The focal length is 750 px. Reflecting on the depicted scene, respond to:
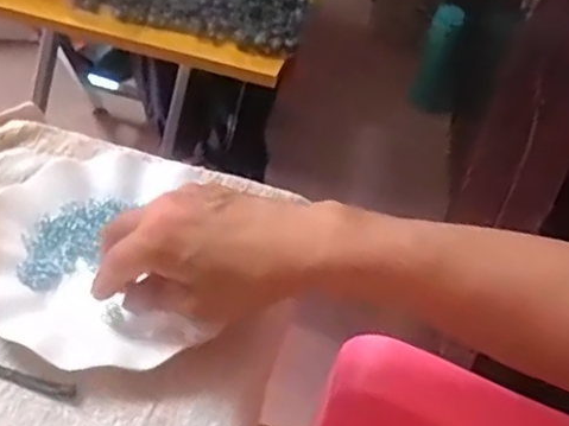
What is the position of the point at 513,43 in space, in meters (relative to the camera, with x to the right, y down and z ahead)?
(0.452, -0.340, 1.520)

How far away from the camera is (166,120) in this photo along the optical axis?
116.9 cm

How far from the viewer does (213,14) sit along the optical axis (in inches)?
29.96

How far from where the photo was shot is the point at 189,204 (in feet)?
1.37

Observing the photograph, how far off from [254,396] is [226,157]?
777mm

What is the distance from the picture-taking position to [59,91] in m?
1.40

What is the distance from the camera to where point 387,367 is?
0.48 m

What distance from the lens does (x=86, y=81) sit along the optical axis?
1.34 metres

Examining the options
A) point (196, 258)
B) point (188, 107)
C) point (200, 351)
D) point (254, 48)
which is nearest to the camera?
point (196, 258)

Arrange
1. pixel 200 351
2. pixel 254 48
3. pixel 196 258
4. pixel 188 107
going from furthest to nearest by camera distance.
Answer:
pixel 188 107
pixel 254 48
pixel 200 351
pixel 196 258

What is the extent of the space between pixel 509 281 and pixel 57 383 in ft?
0.90

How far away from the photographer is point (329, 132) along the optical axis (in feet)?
4.91

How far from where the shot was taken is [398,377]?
0.48m

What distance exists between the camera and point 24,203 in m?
0.51

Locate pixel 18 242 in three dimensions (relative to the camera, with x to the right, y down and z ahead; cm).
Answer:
(-18.3, 2.1, 49.8)

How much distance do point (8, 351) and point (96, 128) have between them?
103.7 centimetres

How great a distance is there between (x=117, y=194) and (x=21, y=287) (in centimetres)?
10.6

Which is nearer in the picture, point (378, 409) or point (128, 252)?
point (128, 252)

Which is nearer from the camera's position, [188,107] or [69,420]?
[69,420]

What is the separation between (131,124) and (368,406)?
103.9cm

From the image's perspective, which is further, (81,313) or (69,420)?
(81,313)

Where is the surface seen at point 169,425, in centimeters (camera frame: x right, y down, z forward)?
(-6.7, 12.1, 43.4)
